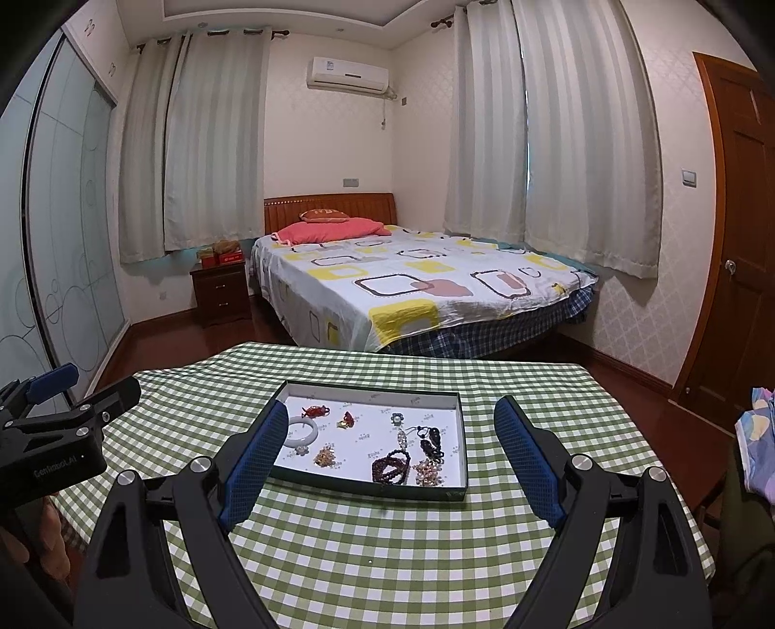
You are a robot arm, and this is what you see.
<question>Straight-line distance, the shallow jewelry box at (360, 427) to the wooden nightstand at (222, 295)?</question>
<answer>about 210.8 cm</answer>
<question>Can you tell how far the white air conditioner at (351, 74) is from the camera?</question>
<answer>about 216.8 cm</answer>
